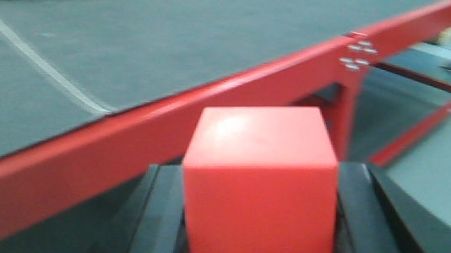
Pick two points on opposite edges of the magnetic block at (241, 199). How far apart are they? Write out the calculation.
Real span ≈ 3.4 cm
Edges: (184, 201), (336, 197)
Apparent span = √((336 − 184)² + (201 − 197)²) = 152 px
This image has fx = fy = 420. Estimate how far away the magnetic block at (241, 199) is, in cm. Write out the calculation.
Distance = focal length × real span ÷ apparent span = 420 × 3.4 ÷ 152 = 9.4 cm
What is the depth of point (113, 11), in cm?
114.1
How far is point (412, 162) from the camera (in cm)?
186.5
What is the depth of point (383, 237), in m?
0.090
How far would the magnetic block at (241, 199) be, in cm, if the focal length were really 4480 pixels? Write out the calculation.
Distance = focal length × real span ÷ apparent span = 4480 × 3.4 ÷ 152 = 100.2 cm
